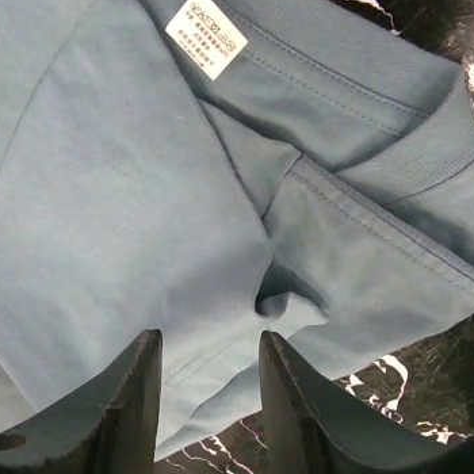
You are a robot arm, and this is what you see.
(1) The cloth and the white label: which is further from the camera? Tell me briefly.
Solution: The cloth is the more distant one.
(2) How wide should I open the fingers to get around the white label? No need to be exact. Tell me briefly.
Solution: I'd estimate 1 inch.
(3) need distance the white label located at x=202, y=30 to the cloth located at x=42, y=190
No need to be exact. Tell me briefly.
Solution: They're about 5 inches apart.
